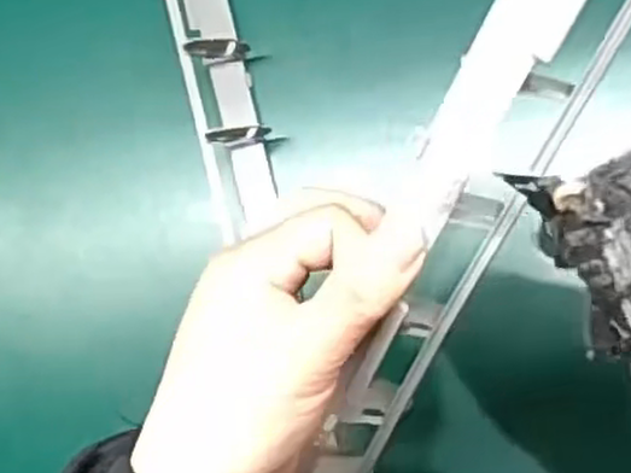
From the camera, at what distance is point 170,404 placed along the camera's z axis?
273 millimetres

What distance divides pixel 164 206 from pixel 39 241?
0.075 meters

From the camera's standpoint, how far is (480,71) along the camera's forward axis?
24.3 cm

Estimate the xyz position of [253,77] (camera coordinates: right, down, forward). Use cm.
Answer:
(-3.3, -8.7, 49.1)

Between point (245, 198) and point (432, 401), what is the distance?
14.9cm

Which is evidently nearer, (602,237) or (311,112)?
(602,237)

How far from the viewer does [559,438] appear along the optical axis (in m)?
0.445

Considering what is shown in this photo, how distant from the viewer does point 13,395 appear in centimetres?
50.4

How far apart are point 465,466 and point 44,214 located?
0.275 m

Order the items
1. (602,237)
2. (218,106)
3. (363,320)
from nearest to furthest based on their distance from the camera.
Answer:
(602,237) < (363,320) < (218,106)

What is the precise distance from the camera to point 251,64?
49.2cm

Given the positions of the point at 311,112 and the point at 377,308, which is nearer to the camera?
the point at 377,308

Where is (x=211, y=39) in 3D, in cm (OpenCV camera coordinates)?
(-5.3, -10.2, 46.7)

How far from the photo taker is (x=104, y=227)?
19.78 inches

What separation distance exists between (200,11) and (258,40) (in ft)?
0.112

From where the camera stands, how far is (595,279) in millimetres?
226

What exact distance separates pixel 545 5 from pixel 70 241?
34.7 cm

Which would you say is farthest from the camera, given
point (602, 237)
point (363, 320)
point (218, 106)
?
point (218, 106)

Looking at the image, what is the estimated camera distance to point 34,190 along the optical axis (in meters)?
0.519

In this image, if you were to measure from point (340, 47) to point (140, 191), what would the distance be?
13.8cm

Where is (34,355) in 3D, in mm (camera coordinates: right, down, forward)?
(-156, 67, 503)

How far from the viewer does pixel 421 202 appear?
0.262m

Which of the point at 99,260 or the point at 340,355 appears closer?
the point at 340,355
